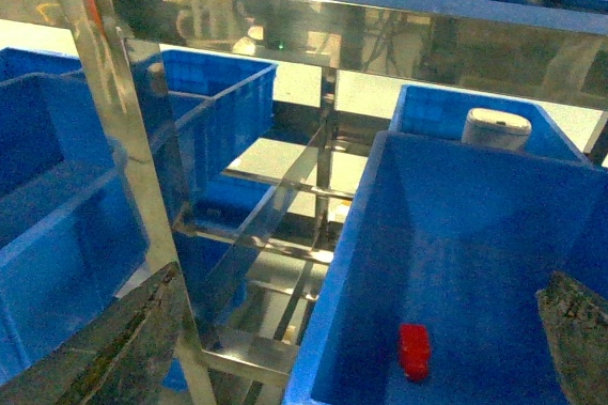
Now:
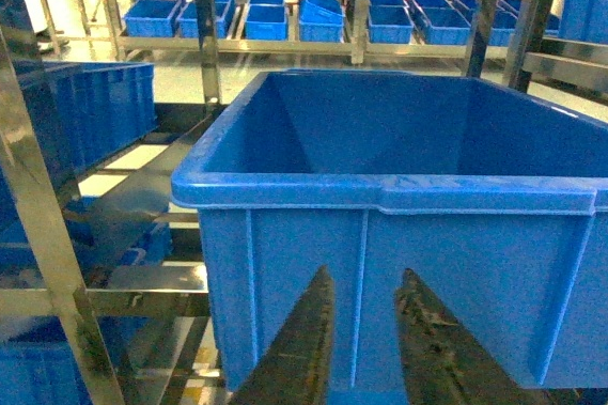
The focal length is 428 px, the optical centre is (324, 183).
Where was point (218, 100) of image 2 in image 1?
[333, 107]
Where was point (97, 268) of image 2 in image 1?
[208, 328]
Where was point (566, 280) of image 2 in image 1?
out of view
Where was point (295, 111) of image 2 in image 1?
[405, 175]
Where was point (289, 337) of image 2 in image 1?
on the gripper
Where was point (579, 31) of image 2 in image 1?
out of view
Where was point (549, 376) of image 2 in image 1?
out of view
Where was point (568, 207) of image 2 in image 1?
out of view
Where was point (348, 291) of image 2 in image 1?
out of view
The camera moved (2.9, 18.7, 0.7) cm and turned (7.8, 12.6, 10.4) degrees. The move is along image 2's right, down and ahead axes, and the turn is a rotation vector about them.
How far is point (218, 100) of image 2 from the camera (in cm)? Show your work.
Match in image 1: (333, 107)
Lens distortion: small
Corrected for the turn = (333, 107) rotated by (-7.8, -12.6, -10.4) degrees = (230, 173)
Shift in y = 173 - 100 = 73 px
Pixels from centre = 173 - 183 = -10 px
Depth = (focal length * move down - pixels from centre * move ahead) / shift = (428 * 18.7 - (-10) * 0.7) / 73 = (8003.6 - (-7)) / 73 = 8010.6 / 73 = 109.7 cm
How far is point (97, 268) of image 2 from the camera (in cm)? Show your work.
Match in image 1: (208, 328)
Lens distortion: small
Corrected for the turn = (208, 328) rotated by (-7.8, -12.6, -10.4) degrees = (127, 444)
Shift in y = 444 - 268 = 176 px
Pixels from centre = 444 - 183 = 261 px
Depth = (focal length * move down - pixels from centre * move ahead) / shift = (428 * 18.7 - 261 * 0.7) / 176 = (8003.6 - 182.7) / 176 = 7820.9 / 176 = 44.4 cm
